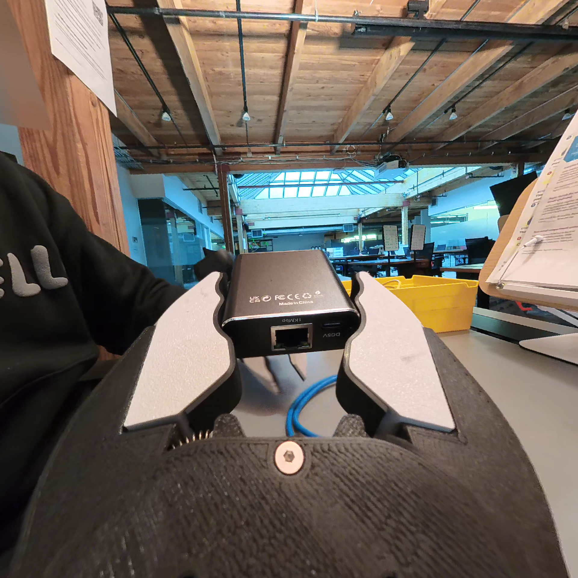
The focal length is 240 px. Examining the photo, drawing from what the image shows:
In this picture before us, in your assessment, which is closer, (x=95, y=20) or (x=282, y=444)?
(x=282, y=444)

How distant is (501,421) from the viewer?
0.060 meters

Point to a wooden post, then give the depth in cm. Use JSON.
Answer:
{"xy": [72, 156], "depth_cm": 71.3}

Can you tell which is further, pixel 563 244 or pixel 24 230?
pixel 563 244

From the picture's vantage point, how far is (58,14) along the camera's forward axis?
66.7 centimetres

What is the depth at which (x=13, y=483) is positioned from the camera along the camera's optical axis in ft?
0.735

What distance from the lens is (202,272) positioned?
0.256m

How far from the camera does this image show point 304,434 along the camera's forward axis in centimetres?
23.3

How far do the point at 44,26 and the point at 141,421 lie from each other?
1.153 meters

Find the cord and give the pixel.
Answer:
[294,406]

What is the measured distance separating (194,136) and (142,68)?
1.723 m

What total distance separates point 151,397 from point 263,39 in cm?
401.8

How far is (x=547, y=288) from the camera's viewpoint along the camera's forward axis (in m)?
0.337

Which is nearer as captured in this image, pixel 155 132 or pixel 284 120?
pixel 284 120

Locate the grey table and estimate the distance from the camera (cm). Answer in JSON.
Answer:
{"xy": [500, 391], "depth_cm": 28.6}

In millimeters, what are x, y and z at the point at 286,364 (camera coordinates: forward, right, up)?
(396, -5, -124)

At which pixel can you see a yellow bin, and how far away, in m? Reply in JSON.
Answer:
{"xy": [431, 300], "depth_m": 0.476}

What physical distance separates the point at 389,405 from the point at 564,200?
52.2 cm

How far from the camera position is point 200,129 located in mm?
4535

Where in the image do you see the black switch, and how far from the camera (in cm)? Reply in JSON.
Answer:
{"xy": [281, 281], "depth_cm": 11.1}

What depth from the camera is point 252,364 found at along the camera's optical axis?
0.286 m

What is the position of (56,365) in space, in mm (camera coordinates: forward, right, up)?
(278, -267, -87)
